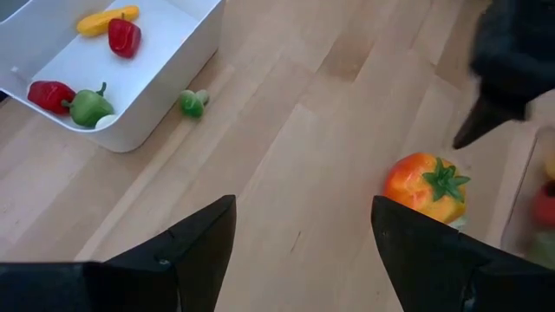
Should someone behind the camera, looking the same way, grab the yellow pepper at (93, 24) with their left or right hand if they want to reach across their body?
Answer: right
Of the two upright gridlines in a rule-of-thirds overlay, which one, right or left, is more distant from the yellow pepper at (93, 24)?
Answer: right
Which way should the wrist camera pan, left or right, to push the white bin at (47, 53) out of the image soonest?
Answer: right
